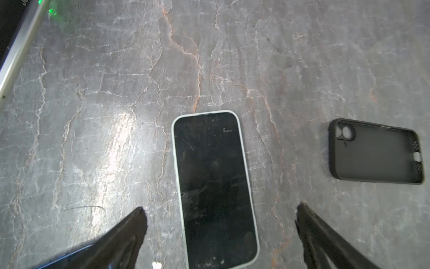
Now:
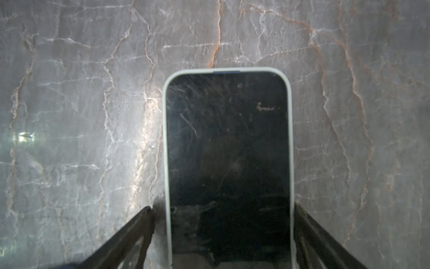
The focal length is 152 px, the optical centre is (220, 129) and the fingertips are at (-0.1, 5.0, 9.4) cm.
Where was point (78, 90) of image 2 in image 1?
[112, 122]
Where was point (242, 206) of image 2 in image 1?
[221, 185]
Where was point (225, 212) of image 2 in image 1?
[212, 190]
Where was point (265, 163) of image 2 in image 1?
[231, 159]
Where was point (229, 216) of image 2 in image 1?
[215, 193]
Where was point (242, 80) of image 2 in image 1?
[213, 117]
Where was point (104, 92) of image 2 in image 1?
[130, 122]
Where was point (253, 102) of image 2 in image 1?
[221, 128]
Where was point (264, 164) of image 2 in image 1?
[230, 160]
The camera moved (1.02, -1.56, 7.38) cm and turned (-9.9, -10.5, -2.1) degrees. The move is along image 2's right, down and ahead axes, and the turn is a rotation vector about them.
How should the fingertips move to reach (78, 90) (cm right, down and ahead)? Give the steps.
Match in image 1: (112, 122)
Lens distortion: small
Without the rotation = (112, 122) rotated by (9.9, 10.5, 2.1) degrees = (148, 94)
Disparity in x = 148 − 78 = 70 px
Pixels from centre = 148 − 220 = -72 px
Depth = (focal length × move right − pixels from centre × move ahead) / disparity = (152 × 1.02 − (-72) × 7.38) / 70 = (155.04 − (-531.36)) / 70 = 686.4 / 70 = 9.8 cm
Right of the camera ≈ -9.2 cm
Down from the camera ≈ -2.3 cm
From the fingertips = (right, down, depth) − fingertips = (-9.2, -2.3, 9.8) − (-0.1, 5.0, 9.4) = (-9.1, -7.3, 0.4) cm
Is that point where the fingertips would close? no
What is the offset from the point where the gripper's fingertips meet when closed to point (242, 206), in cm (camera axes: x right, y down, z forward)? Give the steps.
Match in image 1: (221, 185)
Lens distortion: small
Without the rotation = (221, 185) rotated by (9.9, 10.5, 2.1) degrees = (247, 158)
Disparity in y = 158 − 206 = -48 px
Pixels from centre = 158 − 129 = 29 px
Depth = (focal length × move down − pixels from centre × move ahead) / disparity = (152 × (-1.56) − 29 × 7.38) / (-48) = (-237.12 − 214.02) / (-48) = -451.14 / (-48) = 9.4 cm
Right of the camera ≈ 1.3 cm
Down from the camera ≈ 4.5 cm
From the fingertips = (right, down, depth) − fingertips = (1.3, 4.5, 9.4) − (-0.1, 5.0, 9.4) = (1.4, -0.5, 0.0) cm
Is that point where the fingertips would close? yes
